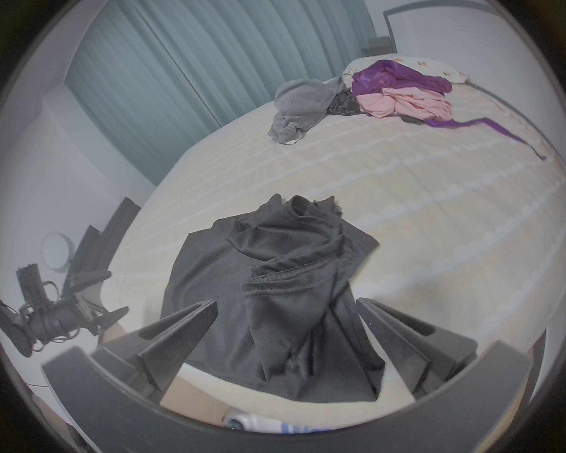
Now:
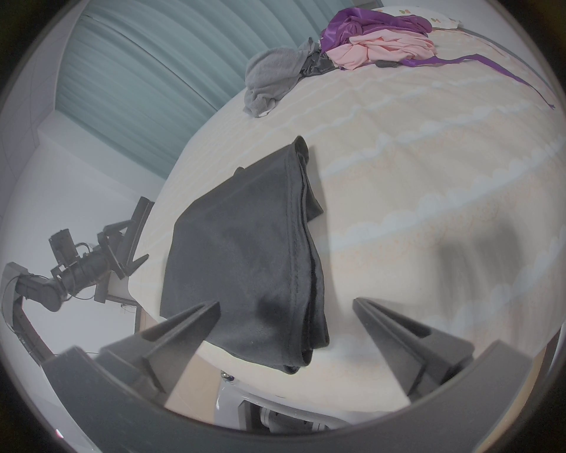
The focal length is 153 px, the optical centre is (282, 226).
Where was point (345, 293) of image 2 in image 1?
hidden
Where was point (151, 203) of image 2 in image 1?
[136, 206]
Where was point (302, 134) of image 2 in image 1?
[345, 175]
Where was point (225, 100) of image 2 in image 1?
[231, 115]
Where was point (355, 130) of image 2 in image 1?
[398, 182]
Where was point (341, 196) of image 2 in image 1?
[397, 243]
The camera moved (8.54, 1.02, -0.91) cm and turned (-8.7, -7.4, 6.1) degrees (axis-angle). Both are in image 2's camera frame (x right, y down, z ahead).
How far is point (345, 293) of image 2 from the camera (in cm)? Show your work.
Match in image 1: hidden, so can't triangulate
Estimated depth ≈ 9.8 cm
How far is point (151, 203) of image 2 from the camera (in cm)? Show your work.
Match in image 1: (136, 206)
Lens distortion: too large to triangulate
Estimated depth ≈ 195.3 cm
